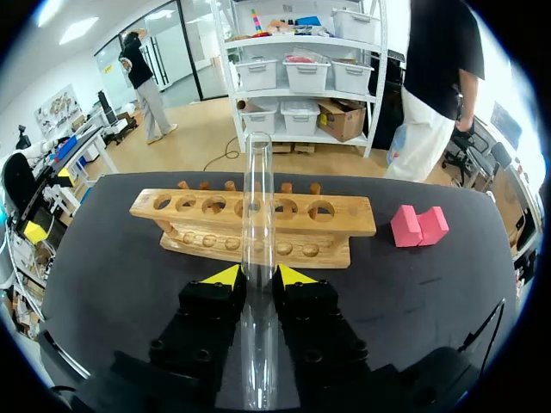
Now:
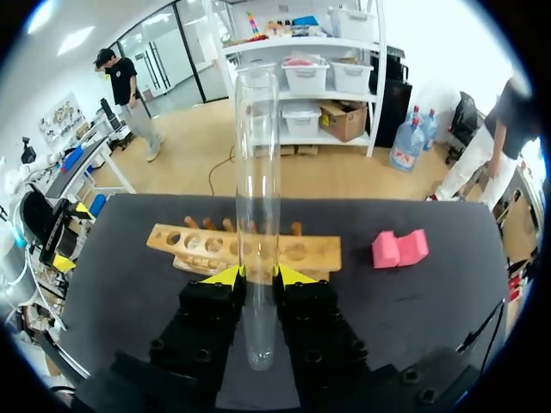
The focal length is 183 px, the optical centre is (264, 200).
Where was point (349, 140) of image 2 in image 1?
[346, 140]
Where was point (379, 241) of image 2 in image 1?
[400, 214]
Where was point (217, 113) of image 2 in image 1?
[214, 111]
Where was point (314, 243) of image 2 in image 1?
[341, 201]
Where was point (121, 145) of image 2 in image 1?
[116, 140]
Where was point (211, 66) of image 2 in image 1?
[210, 65]
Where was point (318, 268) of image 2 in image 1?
[347, 230]
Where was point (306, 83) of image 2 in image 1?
[306, 80]
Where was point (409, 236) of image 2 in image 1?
[428, 212]
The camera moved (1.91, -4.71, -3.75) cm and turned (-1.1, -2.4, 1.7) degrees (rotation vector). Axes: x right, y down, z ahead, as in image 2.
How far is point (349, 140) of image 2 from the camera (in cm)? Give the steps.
Match in image 1: (346, 140)
Lens distortion: too large to triangulate
Depth by eye: about 135.5 cm
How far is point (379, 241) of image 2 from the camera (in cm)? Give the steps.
Match in image 1: (400, 214)
Lens distortion: too large to triangulate
Depth by eye: about 21.9 cm
